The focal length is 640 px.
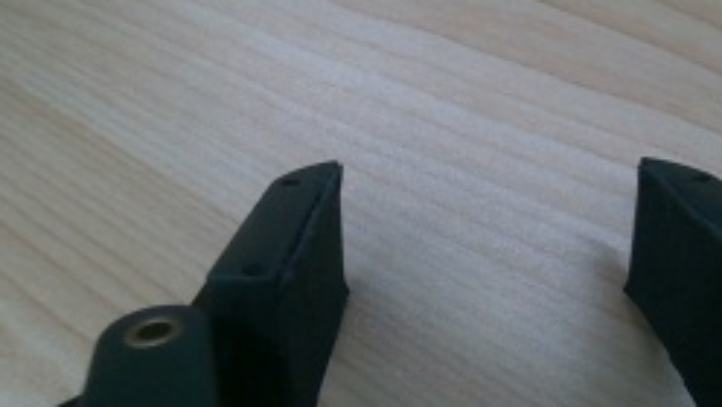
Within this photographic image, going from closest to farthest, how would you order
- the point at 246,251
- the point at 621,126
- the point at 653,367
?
1. the point at 246,251
2. the point at 653,367
3. the point at 621,126

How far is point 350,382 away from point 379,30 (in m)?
0.076

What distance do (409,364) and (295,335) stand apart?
0.039 metres

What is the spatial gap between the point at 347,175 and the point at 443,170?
0.73 inches

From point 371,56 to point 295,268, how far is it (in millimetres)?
77

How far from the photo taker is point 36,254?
122mm

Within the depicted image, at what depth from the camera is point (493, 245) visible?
0.369ft

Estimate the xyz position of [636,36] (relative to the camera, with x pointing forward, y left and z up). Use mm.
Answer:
(132, -61, 37)

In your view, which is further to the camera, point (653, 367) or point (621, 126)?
point (621, 126)

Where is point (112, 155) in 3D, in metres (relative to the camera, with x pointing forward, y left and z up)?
(0.130, 0.048, 0.010)

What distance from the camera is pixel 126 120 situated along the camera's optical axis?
13.4cm

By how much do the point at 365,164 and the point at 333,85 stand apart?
0.021 meters

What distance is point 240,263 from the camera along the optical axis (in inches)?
2.73

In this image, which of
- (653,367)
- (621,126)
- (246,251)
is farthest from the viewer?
(621,126)

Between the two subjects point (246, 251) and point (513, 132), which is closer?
point (246, 251)

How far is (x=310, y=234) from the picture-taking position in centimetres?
7.6

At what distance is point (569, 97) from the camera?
0.126 meters

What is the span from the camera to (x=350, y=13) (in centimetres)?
14.2

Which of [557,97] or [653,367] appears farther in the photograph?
[557,97]

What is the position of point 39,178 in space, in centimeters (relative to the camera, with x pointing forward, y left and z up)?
(12.9, 6.1, 0.5)

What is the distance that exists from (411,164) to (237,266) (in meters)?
0.060

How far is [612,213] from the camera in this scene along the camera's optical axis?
0.113 m

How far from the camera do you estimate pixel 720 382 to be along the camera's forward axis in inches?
2.68
